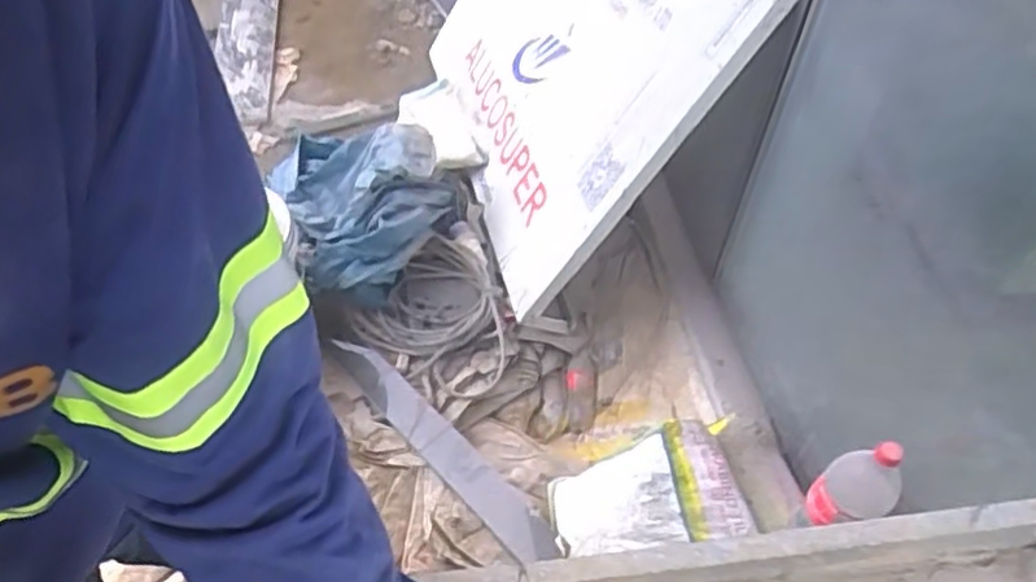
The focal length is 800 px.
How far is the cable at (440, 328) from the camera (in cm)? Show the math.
Endpoints: (357, 342), (477, 235)
Actual span ≈ 34.4 cm
Span in the image = √((477 − 357)² + (342 − 235)²) = 161 px
Depth = focal length × actual span ÷ span in the image = 800 × 34.4 ÷ 161 = 170.9 cm
